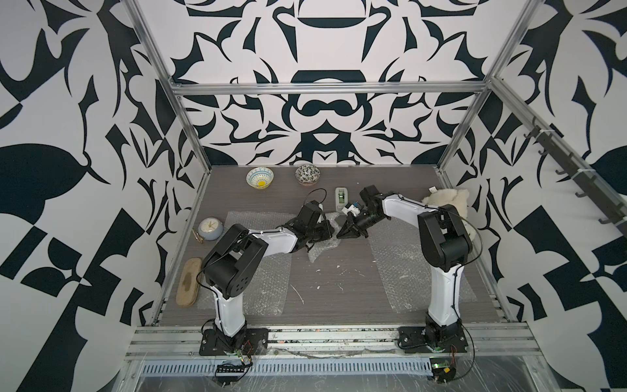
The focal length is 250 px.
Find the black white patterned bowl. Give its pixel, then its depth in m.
(307, 175), 1.164 m
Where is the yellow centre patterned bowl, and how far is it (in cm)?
(260, 178), 116.3 cm
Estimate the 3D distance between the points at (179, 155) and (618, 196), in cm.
134.4
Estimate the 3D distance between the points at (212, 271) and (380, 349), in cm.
56.6
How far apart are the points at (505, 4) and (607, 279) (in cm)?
80.6
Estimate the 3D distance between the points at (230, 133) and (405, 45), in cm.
78.4
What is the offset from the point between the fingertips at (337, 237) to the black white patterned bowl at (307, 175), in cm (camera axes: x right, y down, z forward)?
-11.8, -24.7, 24.2
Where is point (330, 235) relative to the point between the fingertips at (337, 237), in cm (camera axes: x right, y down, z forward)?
-3.0, -2.3, -8.0
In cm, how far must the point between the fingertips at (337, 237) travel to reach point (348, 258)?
9.2
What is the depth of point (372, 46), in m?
0.850
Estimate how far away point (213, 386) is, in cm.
68.4
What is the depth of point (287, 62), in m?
0.884
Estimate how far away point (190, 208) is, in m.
1.134
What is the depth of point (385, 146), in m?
1.193
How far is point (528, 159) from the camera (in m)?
0.814
